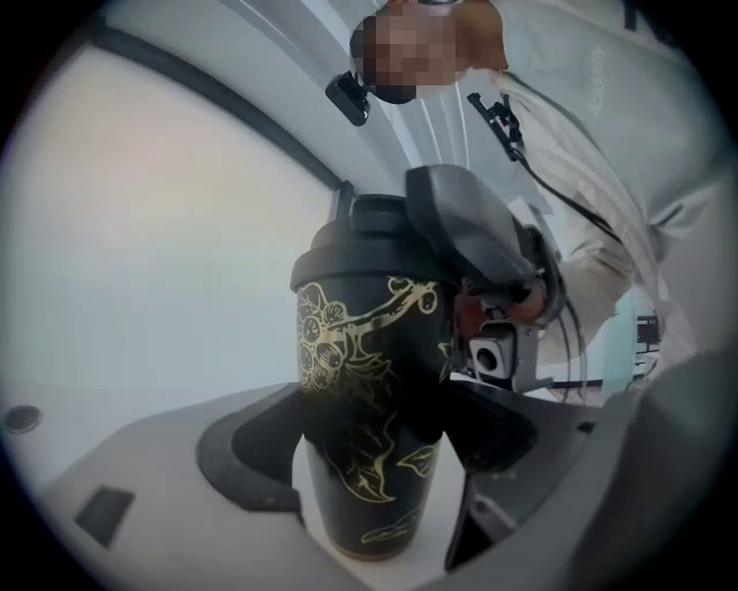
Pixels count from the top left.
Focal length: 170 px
**Which is more close to camera, the point at (269, 359) or the point at (315, 404)?**
the point at (315, 404)

**How far into the scene is the point at (367, 232), counting from the camera, in inches? No need to be exact.**
3 inches

**Is distance camera to the point at (351, 383) smaller than 5 inches?**
yes

**I need the actual distance from the travel cup at (362, 345) to the point at (367, 232), not the on-screen one. Answer in inches. No need to be exact.**
2 inches

**Which is closer: the point at (356, 255), the point at (254, 269)?**
the point at (356, 255)

**Range to the travel cup at (362, 345), in inches? No need to be exact.**
3 inches

**Estimate how far from the lens the point at (351, 309) is. Answer in inches. No need to be exact.**
3 inches

